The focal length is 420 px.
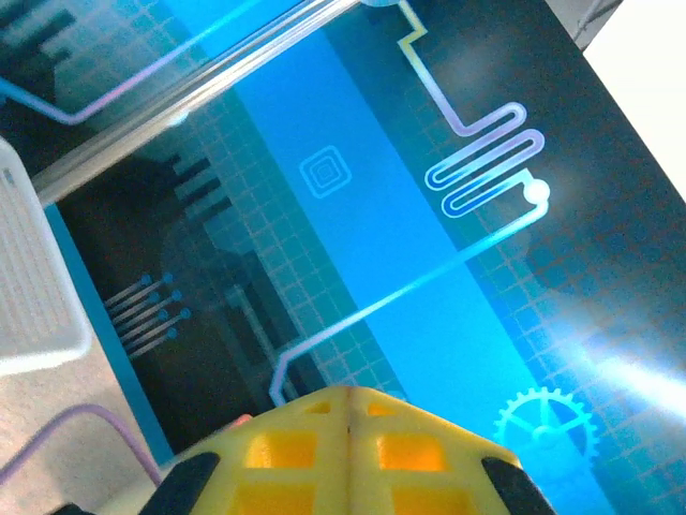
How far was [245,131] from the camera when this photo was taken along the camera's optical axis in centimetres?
75.5

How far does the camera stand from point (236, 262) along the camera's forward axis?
744mm

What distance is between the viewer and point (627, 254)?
2.103 ft

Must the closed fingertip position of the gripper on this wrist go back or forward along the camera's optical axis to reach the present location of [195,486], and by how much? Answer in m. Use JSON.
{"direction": "back", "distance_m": 0.037}

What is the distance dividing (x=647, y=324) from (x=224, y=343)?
2.250 ft

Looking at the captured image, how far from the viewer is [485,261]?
67.6 cm

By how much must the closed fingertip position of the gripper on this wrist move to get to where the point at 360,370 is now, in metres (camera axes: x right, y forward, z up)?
(0.028, 0.605, -0.156)

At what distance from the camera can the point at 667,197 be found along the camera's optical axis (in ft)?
2.087

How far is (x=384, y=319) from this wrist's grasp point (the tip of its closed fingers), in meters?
0.612

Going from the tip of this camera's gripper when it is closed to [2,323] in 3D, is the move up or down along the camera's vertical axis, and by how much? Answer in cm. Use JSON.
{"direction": "down", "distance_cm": 5.1}

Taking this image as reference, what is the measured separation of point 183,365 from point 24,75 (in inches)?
19.88

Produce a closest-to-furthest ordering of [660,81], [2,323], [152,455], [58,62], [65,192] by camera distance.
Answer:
[2,323] → [58,62] → [152,455] → [65,192] → [660,81]

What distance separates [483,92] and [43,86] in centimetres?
68.3

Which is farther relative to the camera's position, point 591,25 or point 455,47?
point 591,25

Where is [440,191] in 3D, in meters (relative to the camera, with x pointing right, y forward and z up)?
(0.161, 0.694, 0.109)

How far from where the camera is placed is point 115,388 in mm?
678

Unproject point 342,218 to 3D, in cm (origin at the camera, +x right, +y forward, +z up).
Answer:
(-0.1, 71.8, 6.6)

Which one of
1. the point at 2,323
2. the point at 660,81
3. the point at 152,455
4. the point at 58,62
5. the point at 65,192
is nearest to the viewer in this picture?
the point at 2,323

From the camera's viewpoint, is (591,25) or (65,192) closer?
(65,192)

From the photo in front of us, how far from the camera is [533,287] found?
26.05 inches

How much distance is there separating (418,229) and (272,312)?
288mm

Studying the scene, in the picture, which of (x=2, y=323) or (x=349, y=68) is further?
(x=349, y=68)

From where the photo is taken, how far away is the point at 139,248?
2.536 feet

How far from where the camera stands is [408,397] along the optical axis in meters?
0.683

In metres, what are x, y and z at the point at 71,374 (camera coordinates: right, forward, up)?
(-0.403, 0.613, -0.175)

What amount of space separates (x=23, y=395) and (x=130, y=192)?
1.288 ft

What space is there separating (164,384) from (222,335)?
0.142 m
